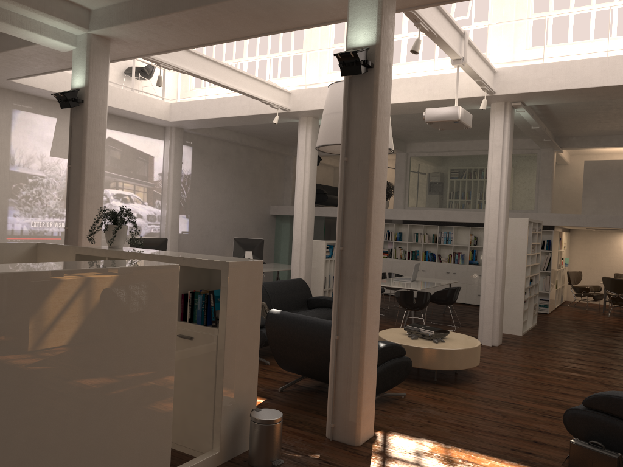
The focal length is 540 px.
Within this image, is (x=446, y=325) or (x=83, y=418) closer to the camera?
(x=83, y=418)

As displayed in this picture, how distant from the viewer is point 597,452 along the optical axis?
16.5 ft

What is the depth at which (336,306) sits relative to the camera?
578cm

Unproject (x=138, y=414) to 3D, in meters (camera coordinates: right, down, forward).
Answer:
(-1.35, 1.41, 4.20)

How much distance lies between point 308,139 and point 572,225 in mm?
7963

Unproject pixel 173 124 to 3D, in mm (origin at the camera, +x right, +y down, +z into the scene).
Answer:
(-4005, -3143, 15613)

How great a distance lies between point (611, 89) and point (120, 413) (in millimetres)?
9651

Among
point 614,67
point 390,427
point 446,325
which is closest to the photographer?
point 390,427

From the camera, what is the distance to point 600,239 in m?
19.2

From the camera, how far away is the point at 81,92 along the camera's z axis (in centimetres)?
812

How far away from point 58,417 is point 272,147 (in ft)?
56.3

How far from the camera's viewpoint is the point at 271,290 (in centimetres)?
1058

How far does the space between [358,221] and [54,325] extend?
312 centimetres

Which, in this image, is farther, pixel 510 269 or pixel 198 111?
pixel 198 111

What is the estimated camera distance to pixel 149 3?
24.2 feet

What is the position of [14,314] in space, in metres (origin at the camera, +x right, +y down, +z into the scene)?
(-1.83, 0.50, 3.33)

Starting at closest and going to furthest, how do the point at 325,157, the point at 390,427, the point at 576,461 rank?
the point at 576,461, the point at 390,427, the point at 325,157

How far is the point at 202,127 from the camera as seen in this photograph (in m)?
15.9

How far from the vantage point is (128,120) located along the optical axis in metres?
14.9

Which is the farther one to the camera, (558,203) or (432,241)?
(558,203)

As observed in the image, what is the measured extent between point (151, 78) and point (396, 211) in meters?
8.72

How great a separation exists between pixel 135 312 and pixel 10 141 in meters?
10.1

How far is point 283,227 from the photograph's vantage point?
21.0 m
